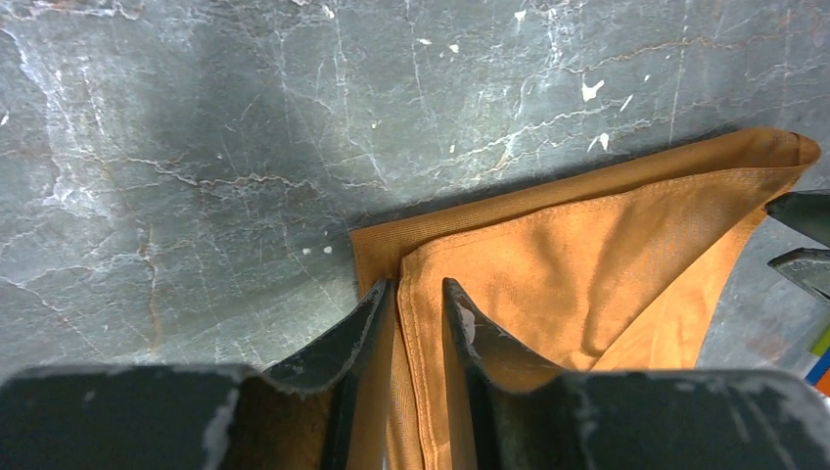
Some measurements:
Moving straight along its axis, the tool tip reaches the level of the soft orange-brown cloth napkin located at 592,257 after four centimetres.
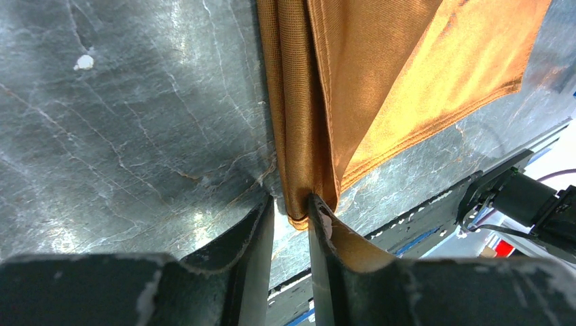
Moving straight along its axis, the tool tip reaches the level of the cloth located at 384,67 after five centimetres.
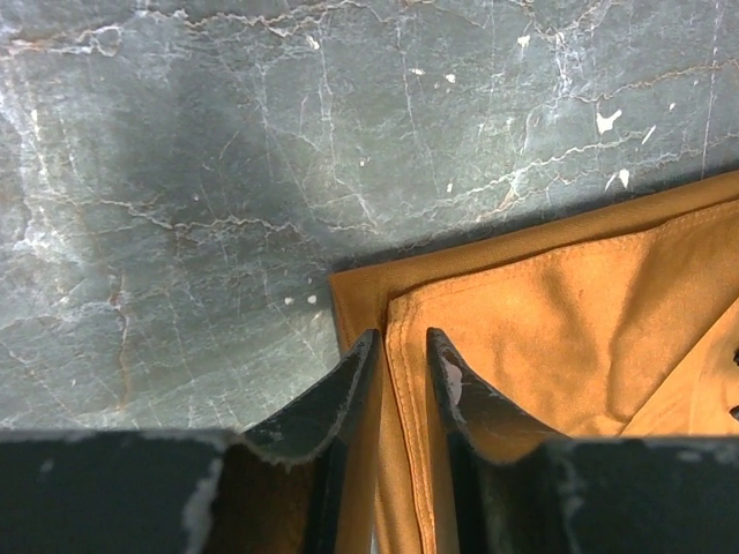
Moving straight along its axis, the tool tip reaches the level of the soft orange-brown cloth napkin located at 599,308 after four centimetres.
